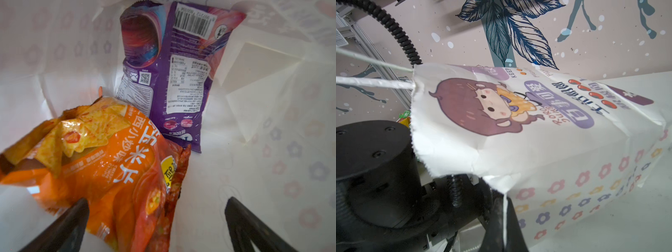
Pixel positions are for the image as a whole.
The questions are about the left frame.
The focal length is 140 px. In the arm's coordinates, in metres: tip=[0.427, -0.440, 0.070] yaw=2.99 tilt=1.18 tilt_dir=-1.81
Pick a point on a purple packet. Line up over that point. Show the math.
Purple packet: at (173, 72)
Spot straight below the gripper: (144, 217)
Offset right in the picture ≈ 0.017 m
Offset up in the picture ≈ 0.126 m
Picture right, in the arm's axes = (cos(yaw), sin(yaw)) = (cos(2.99), sin(2.99)) = (-0.989, 0.151)
Picture up, in the arm's axes = (-sin(yaw), cos(yaw)) = (-0.151, -0.989)
Move = offset right × picture right + offset up × picture up = 0.017 × (-0.989, 0.151) + 0.126 × (-0.151, -0.989) = (-0.036, -0.122) m
Goal = tip + move = (0.427, -0.440) + (-0.036, -0.122) = (0.391, -0.562) m
Distance to move = √((-0.036)² + (-0.122)²) = 0.127 m
Lined up before the move (within 0.02 m)? 0.127 ≥ 0.02, so no
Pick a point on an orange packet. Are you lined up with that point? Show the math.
Orange packet: at (108, 166)
Spot straight below the gripper: (144, 217)
Offset right in the picture ≈ -0.038 m
Offset up in the picture ≈ 0.031 m
Picture right, in the arm's axes = (cos(yaw), sin(yaw)) = (cos(2.99), sin(2.99)) = (-0.989, 0.151)
Picture up, in the arm's axes = (-sin(yaw), cos(yaw)) = (-0.151, -0.989)
Move = offset right × picture right + offset up × picture up = -0.038 × (-0.989, 0.151) + 0.031 × (-0.151, -0.989) = (0.033, -0.036) m
Goal = tip + move = (0.427, -0.440) + (0.033, -0.036) = (0.460, -0.476) m
Distance to move = √(0.033² + (-0.036)²) = 0.049 m
Lined up (within 0.02 m)? 0.049 ≥ 0.02, so no
